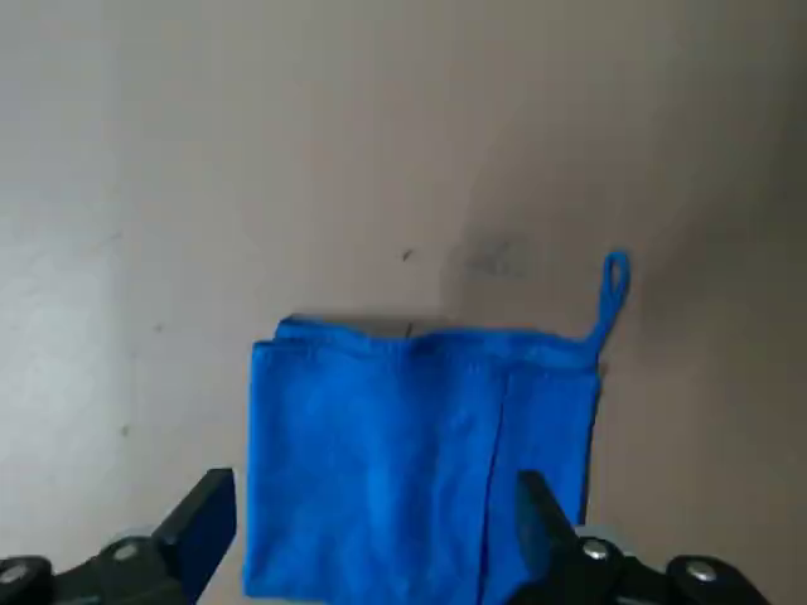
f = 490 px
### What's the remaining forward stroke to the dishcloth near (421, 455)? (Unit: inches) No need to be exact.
3 in

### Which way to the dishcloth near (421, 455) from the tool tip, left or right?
Right

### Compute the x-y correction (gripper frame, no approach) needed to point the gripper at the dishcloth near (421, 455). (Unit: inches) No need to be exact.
Right: 1 in and down: 1 in

